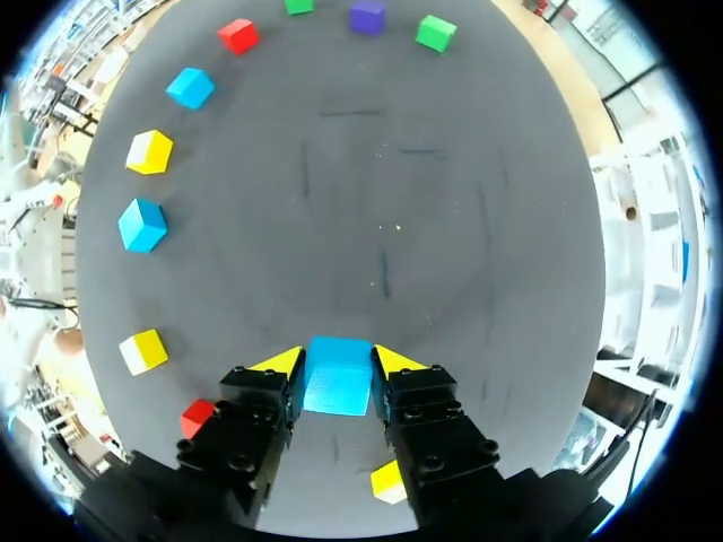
Q1. Which one is closer up, the point at (202, 262) or the light blue cube near (339, 377)?
A1. light blue cube near (339, 377)

Q2. What's the z-distance of the point at (168, 386) from the camera, in mm? Just the number.
A2. 155

Q3. Calculate the distance from the point at (321, 96) to the light blue cube near (339, 377). (in mm) Just the number.
A3. 194

Q4. In the actual world, the point at (267, 317) is how far from the point at (168, 386), in mm? Just the number.
A4. 137

Q5. Please determine how far apart the point at (202, 262) and the point at (205, 387) are. (in mm) Just the number.
A5. 107

